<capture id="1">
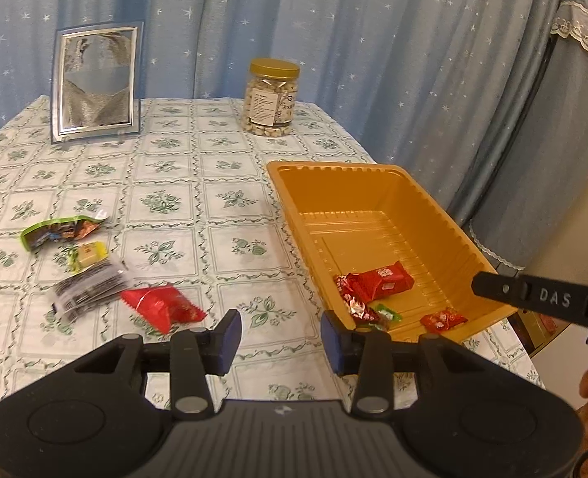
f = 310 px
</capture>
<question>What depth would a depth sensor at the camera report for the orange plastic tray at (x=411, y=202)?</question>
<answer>0.410 m</answer>
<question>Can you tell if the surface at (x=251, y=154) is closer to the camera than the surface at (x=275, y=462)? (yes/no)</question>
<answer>No</answer>
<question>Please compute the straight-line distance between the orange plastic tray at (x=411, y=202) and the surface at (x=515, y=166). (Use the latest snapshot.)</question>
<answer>0.966 m</answer>
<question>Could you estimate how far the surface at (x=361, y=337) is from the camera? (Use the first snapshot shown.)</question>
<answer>0.100 m</answer>
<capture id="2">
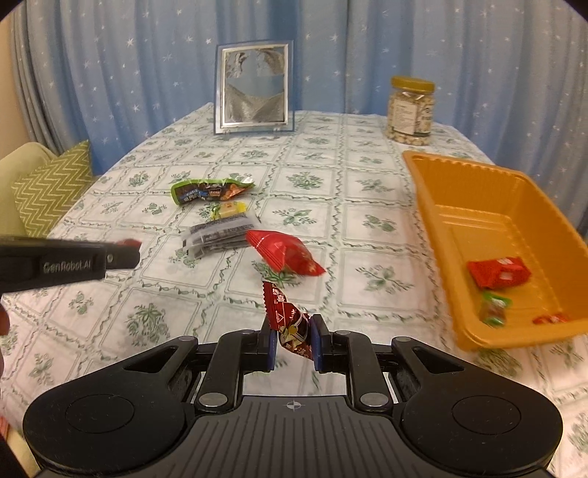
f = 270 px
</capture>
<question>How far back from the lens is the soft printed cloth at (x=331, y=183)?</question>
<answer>0.380 m</answer>
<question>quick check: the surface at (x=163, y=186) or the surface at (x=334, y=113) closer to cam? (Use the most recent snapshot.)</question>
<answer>The surface at (x=163, y=186)</answer>
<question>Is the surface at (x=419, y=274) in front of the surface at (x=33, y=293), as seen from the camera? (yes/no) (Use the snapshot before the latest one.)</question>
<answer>No</answer>
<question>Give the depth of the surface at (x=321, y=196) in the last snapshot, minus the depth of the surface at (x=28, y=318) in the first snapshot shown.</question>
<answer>0.150 m</answer>
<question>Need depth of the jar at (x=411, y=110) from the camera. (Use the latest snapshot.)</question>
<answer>0.455 m</answer>
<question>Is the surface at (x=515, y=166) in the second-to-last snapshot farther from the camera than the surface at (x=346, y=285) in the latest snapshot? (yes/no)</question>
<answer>Yes</answer>
